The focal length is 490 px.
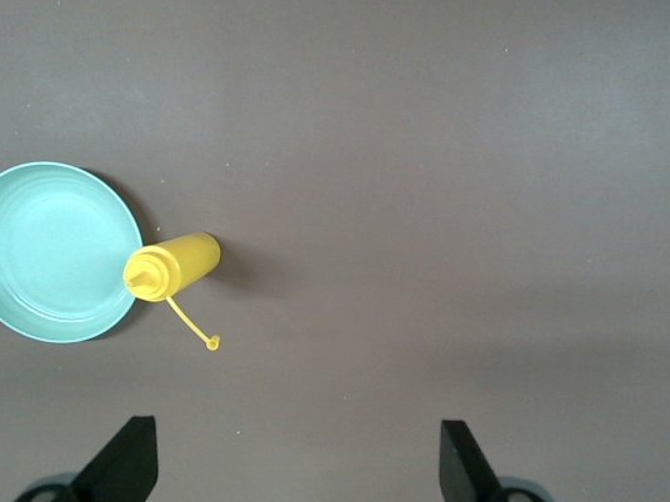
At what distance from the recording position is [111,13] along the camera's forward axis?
502 millimetres

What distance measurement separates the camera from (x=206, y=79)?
51.0 cm

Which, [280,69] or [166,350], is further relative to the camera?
[166,350]

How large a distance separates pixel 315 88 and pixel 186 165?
0.529 feet

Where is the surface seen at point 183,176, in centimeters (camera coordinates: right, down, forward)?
(-16.5, -8.1, 52.5)

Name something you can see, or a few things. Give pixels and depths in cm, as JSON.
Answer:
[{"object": "mustard bottle", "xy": [174, 266], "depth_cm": 39.9}]

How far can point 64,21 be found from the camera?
19.88 inches

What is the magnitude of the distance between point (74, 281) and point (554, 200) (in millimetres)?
537

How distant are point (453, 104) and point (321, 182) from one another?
161 millimetres

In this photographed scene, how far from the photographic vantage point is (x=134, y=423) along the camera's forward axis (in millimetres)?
141

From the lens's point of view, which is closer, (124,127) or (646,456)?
(124,127)

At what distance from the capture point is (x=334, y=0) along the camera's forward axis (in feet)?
1.625

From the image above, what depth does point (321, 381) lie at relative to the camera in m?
0.557

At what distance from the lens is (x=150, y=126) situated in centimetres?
51.9

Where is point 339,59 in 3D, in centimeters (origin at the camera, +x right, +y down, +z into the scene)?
(0.4, -20.0, 50.4)

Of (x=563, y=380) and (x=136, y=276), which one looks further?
(x=563, y=380)

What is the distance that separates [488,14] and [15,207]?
54.5 centimetres

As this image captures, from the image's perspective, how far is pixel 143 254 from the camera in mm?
392
